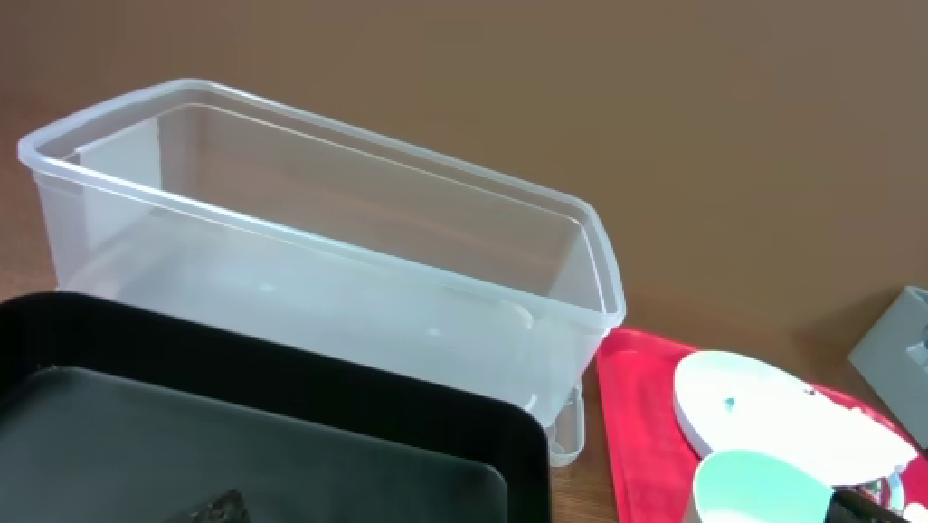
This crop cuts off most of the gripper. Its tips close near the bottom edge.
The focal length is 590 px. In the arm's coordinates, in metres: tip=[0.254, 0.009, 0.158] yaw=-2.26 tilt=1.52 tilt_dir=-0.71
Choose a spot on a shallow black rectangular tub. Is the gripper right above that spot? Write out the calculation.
Shallow black rectangular tub: pixel (234, 475)
Going straight down, the gripper lands: below the image
Offset right in the image: about -0.096 m
Offset up in the image: about 0.140 m
Image right, in the arm's axes = (cos(yaw), sin(yaw)) = (cos(-2.26), sin(-2.26)) = (-0.636, -0.772)
Image up, in the arm's axes = (-sin(yaw), cos(yaw)) = (0.772, -0.636)
Move = offset right * image right + offset up * image up = -0.096 * (-0.636, -0.772) + 0.140 * (0.772, -0.636) = (0.169, -0.015) m
New position = tip + move = (0.254, 0.009) + (0.169, -0.015) = (0.423, -0.006) m
Distance to move = sqrt(0.169^2 + (-0.015)^2) = 0.170 m
Lined up (within 0.02 m)? 0.170 >= 0.02, so no
